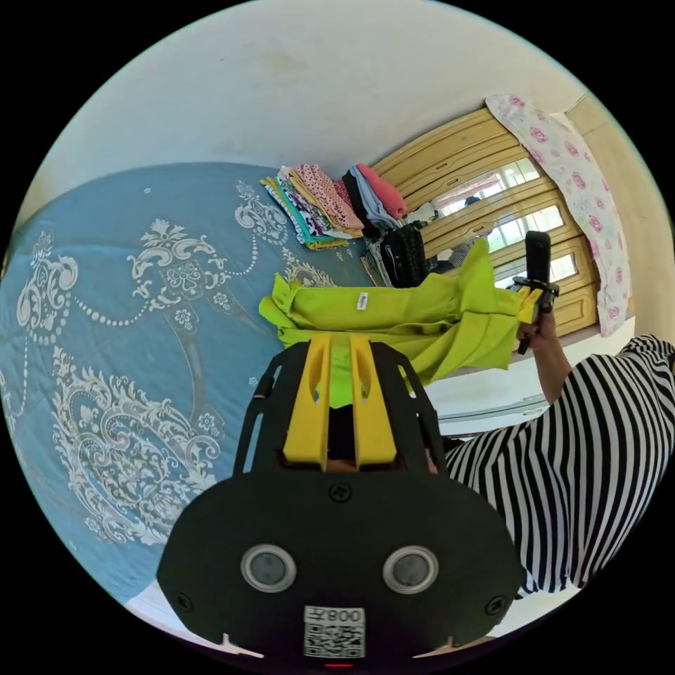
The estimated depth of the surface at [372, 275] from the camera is 1.195 meters.
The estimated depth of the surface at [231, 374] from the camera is 0.471 meters.
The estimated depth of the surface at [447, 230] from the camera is 1.266 meters.
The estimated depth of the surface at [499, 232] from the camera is 1.104 meters.
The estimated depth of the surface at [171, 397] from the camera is 0.341 meters.
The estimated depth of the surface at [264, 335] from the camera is 0.578 meters.
